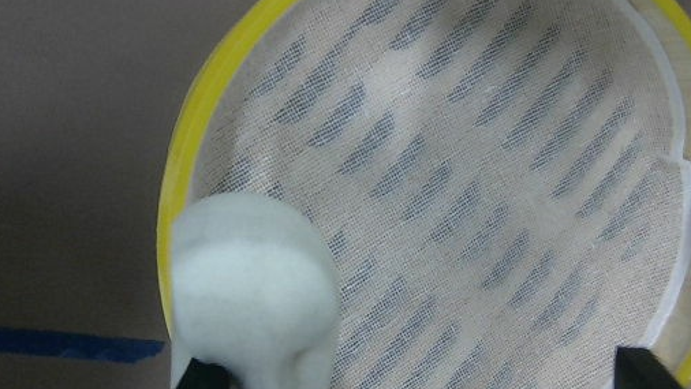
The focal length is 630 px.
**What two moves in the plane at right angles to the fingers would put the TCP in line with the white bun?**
left: 0.040 m, up: 0.016 m

